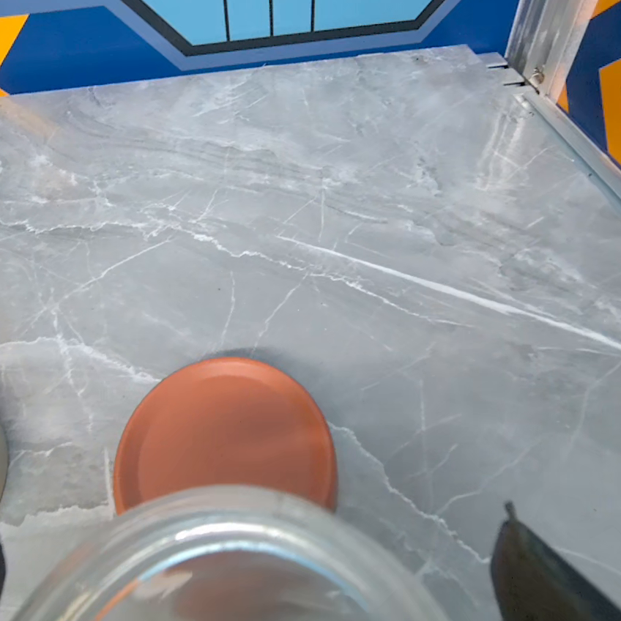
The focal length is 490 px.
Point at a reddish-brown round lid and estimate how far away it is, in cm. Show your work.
Pixel: (230, 422)
Opposite edges: (123, 435), (329, 432)
Span in the image = √((329 - 123)² + (435 - 432)²) = 206 px
Physical span ≈ 7.8 cm
Depth = focal length · physical span / span in the image = 490 · 7.8 / 206 = 18.6 cm
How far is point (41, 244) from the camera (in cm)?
29.1
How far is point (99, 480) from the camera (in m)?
0.198
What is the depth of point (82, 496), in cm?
19.4
